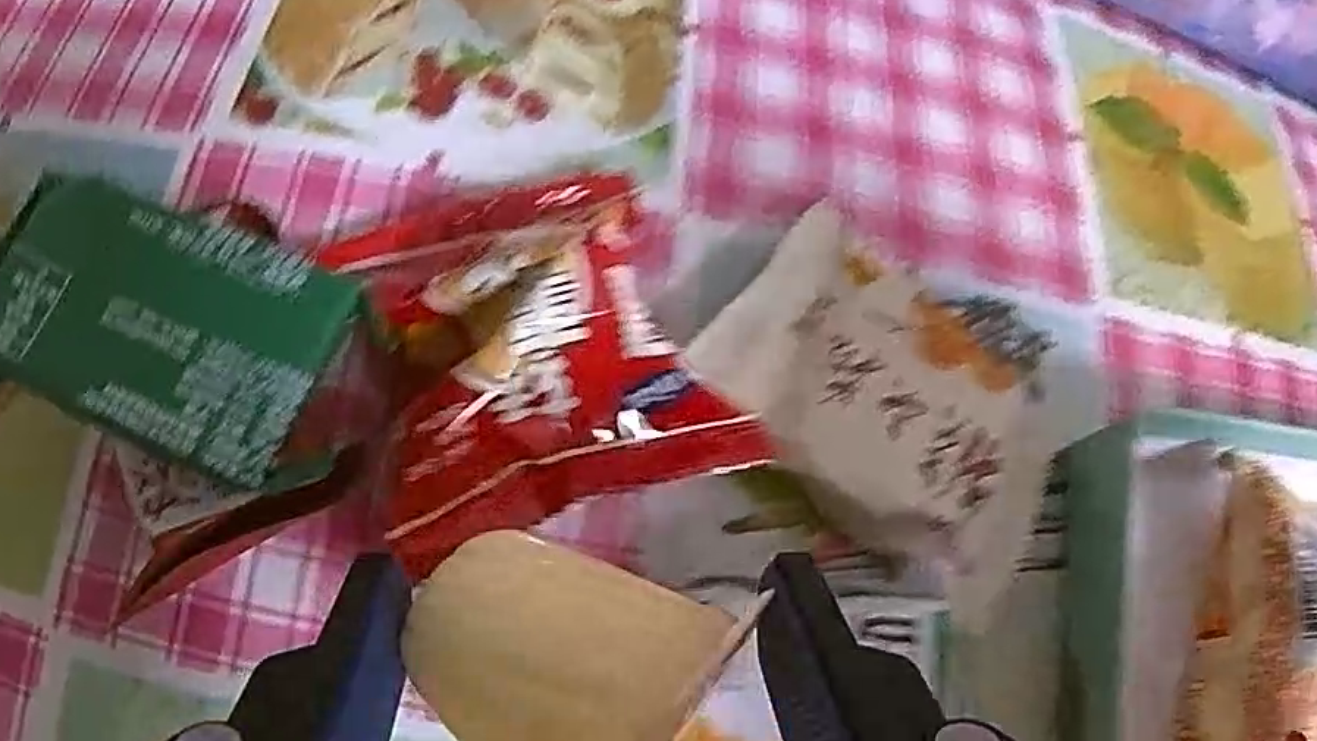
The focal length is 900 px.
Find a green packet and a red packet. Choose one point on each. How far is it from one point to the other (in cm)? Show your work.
Green packet: at (184, 333), depth ≈ 14.3 cm
Red packet: at (576, 405), depth ≈ 16.1 cm
Offset in the image plane ≈ 6.8 cm
Depth offset = 16.1 - 14.3 = 1.8 cm
Straight-line distance = sqrt(offset in the image plane^2 + depth offset^2) = sqrt(6.8^2 + 1.8^2) = 7.0 cm
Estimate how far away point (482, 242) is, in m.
0.18
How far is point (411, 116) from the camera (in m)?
0.22
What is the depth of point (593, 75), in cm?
23.5
